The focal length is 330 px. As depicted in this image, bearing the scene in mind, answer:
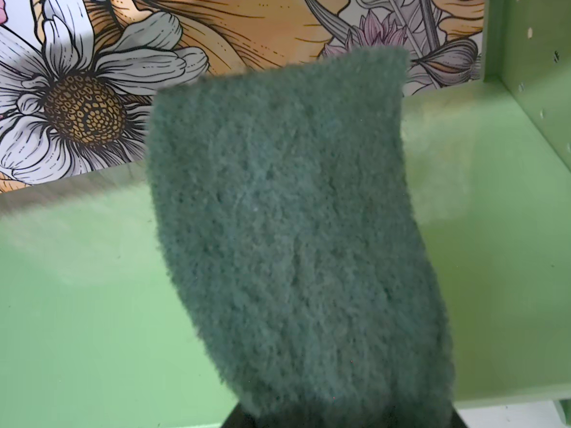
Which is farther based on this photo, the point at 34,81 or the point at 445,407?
the point at 34,81

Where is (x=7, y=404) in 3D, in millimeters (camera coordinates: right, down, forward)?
(-128, 85, 179)

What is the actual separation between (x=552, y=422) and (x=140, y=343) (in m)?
0.245

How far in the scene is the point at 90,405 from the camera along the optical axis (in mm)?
161

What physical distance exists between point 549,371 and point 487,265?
0.143ft

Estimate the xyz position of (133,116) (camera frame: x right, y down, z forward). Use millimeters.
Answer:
(-173, -108, 424)

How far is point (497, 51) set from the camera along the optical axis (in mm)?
199

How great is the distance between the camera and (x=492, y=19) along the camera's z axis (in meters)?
0.191

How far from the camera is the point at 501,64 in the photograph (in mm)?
201

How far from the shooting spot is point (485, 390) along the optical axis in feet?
0.332

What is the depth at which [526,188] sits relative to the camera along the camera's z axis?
0.477ft

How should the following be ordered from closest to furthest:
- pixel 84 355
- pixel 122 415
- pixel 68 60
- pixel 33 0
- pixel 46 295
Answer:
pixel 122 415
pixel 84 355
pixel 46 295
pixel 33 0
pixel 68 60

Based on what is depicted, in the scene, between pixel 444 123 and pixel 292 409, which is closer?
pixel 292 409

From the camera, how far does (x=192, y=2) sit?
32.6 cm

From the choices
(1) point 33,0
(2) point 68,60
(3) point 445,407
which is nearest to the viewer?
(3) point 445,407

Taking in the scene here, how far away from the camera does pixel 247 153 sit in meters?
0.077

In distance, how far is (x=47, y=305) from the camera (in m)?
0.217

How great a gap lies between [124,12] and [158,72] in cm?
5.5

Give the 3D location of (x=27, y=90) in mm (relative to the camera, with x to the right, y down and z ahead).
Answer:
(-279, -129, 421)

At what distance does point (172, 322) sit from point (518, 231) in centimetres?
17.1

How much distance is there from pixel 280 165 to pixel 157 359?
5.01 inches

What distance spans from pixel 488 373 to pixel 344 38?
309mm

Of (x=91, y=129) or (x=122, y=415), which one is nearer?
(x=122, y=415)
